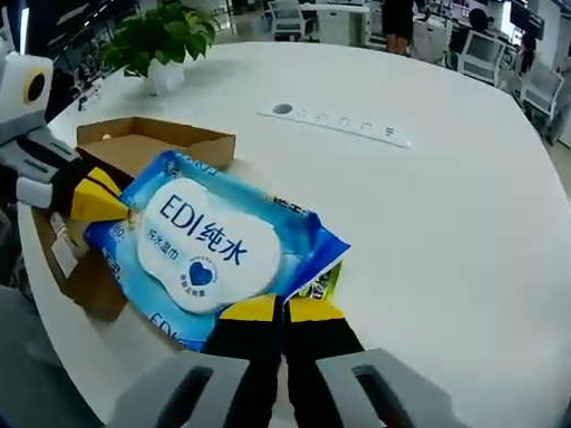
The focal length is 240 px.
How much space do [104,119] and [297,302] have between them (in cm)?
86.1

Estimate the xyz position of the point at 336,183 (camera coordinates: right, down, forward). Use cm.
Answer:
(6.8, -4.0, 30.7)

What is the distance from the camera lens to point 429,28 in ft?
5.268

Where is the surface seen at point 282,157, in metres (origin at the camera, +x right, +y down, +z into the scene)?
(-0.004, -0.085, 0.348)

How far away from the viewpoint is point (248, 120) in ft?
1.394

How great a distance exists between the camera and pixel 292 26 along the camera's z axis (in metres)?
2.396

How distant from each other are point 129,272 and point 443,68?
3.260 ft

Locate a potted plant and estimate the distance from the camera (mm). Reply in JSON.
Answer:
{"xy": [161, 40], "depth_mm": 443}

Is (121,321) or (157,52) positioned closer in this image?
(121,321)

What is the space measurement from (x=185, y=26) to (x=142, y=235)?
0.613 meters

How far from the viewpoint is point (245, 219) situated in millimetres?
145

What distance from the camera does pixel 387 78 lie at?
0.510m

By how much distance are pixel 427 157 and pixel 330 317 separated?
0.341 m

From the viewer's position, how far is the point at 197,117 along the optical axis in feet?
1.515

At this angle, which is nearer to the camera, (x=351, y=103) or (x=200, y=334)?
(x=200, y=334)

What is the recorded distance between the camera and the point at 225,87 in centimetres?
54.5

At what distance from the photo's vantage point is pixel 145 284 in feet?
0.437
